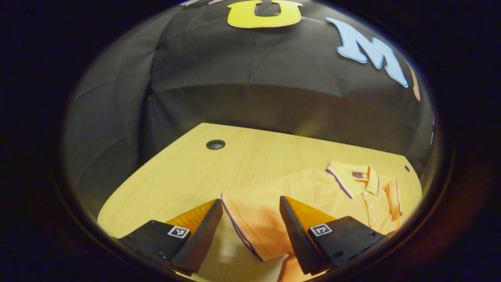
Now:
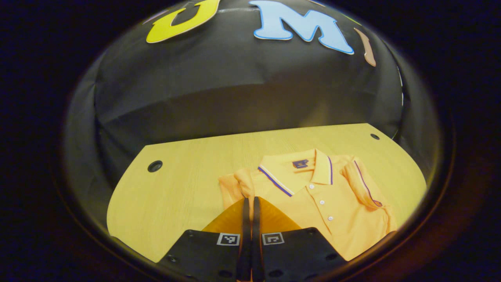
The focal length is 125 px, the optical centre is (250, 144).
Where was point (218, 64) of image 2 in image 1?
[305, 67]
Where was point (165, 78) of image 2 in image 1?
[248, 64]
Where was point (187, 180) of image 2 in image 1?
[256, 166]
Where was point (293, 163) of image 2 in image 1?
[353, 173]
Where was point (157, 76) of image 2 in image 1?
[239, 59]
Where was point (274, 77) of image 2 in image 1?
[348, 94]
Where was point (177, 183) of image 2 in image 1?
[243, 167]
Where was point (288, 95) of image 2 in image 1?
[355, 113]
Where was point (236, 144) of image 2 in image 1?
[304, 145]
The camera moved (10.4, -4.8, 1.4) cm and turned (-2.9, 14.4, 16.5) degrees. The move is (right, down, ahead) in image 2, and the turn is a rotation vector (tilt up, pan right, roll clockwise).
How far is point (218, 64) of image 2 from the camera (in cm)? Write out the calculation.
Same point in image 1: (305, 67)
Lens distortion: too large to triangulate
Estimated depth ≈ 29.0 cm
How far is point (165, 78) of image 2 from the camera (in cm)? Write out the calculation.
Same point in image 1: (248, 64)
Lens distortion: too large to triangulate
Estimated depth ≈ 28.4 cm
